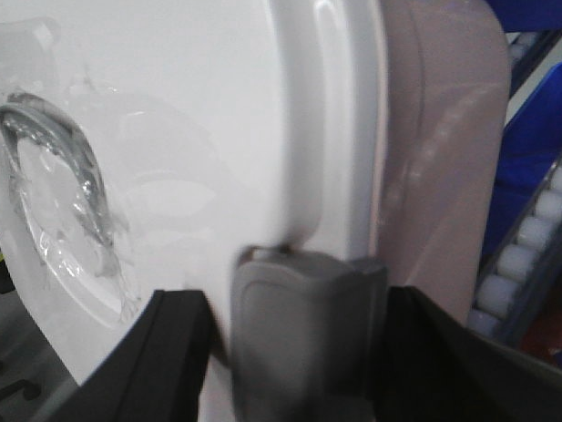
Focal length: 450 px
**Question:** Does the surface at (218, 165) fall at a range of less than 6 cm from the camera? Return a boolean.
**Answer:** false

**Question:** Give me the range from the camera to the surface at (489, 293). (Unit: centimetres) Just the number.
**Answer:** 34.4

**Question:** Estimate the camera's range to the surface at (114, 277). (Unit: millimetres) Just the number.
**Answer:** 178

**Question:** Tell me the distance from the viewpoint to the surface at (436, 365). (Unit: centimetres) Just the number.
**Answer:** 8.6

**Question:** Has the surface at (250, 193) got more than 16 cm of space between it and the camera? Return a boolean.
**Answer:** false

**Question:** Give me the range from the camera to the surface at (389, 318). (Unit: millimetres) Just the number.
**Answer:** 100

